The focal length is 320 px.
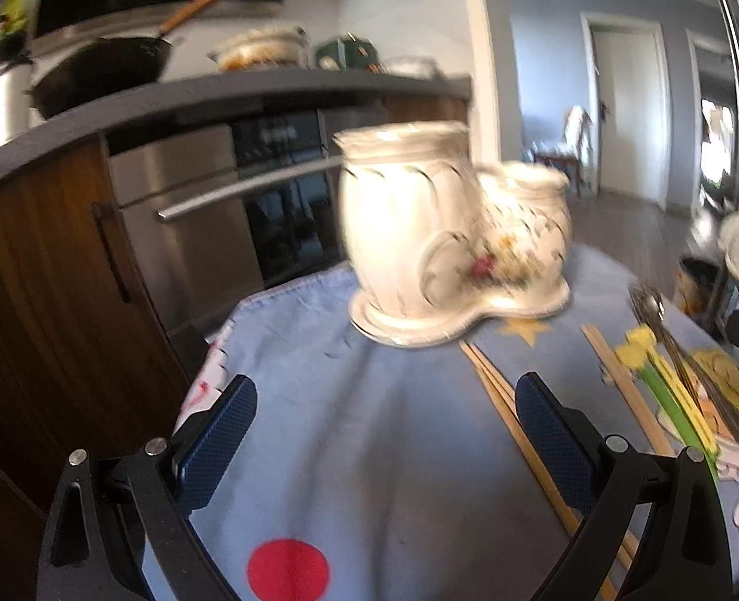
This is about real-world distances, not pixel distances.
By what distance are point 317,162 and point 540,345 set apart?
0.479m

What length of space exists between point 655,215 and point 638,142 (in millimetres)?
919

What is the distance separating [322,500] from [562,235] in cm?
22.0

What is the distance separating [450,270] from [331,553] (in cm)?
16.8

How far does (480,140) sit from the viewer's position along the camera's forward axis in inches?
36.99

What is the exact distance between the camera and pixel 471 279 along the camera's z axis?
0.206 metres

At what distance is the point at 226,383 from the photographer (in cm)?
20.6

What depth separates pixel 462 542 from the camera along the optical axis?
109mm

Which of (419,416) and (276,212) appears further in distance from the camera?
(276,212)

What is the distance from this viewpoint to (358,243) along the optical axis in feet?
0.651

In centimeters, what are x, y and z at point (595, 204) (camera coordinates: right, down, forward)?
(205.0, -86.2, 230.3)

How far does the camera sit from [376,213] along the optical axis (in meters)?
0.178

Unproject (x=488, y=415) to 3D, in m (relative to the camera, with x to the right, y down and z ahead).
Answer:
(0.069, 0.068, 0.172)

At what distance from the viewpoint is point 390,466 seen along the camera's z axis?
152 millimetres

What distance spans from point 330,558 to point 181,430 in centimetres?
9.2

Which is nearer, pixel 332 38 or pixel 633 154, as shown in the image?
pixel 332 38

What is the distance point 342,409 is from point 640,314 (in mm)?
265

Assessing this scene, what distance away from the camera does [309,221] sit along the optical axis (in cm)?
60.1

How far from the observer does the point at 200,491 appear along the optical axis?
6.5cm

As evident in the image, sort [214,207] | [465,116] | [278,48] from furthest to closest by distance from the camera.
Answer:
[465,116] → [278,48] → [214,207]

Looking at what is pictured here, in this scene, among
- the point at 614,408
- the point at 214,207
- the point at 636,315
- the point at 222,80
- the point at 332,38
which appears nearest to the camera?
the point at 614,408

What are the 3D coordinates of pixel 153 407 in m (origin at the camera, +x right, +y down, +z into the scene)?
(-0.375, 0.186, 0.442)

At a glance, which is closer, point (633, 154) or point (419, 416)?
point (419, 416)
